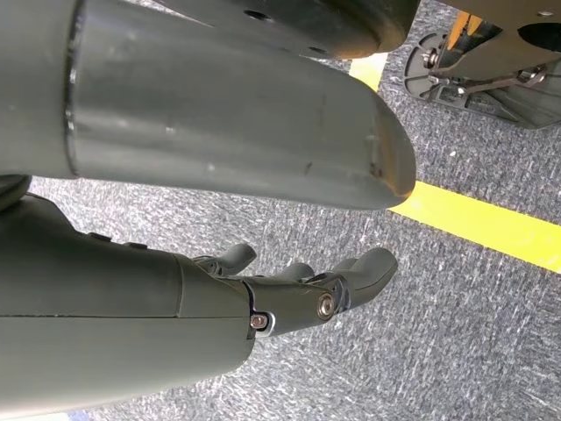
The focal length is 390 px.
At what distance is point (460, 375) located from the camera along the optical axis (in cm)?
45.3

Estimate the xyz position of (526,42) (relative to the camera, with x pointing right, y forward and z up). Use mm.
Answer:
(133, 205, 91)

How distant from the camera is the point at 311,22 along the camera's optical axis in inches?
4.32

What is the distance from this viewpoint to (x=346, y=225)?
1.783 feet

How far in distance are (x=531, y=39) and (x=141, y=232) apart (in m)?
0.73

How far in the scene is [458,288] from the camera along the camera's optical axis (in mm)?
459

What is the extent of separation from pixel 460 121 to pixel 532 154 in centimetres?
8.9

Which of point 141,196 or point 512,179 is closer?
point 512,179

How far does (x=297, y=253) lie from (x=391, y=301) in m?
0.15

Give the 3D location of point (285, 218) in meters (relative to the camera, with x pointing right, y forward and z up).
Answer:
(0.008, 0.599, -0.013)

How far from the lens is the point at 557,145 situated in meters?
0.41

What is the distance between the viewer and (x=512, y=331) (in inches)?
16.75

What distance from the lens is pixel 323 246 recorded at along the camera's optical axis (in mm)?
561

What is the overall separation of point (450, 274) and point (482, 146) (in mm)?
156

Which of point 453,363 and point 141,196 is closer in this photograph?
point 453,363

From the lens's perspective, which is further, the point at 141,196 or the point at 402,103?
the point at 141,196

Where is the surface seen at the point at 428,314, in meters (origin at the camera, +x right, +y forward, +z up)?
(0.182, 0.477, -0.128)

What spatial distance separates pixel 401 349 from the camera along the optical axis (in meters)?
0.49

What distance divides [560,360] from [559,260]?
0.340 ft

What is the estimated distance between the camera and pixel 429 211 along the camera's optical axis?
1.591 ft

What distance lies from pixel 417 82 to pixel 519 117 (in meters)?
0.13
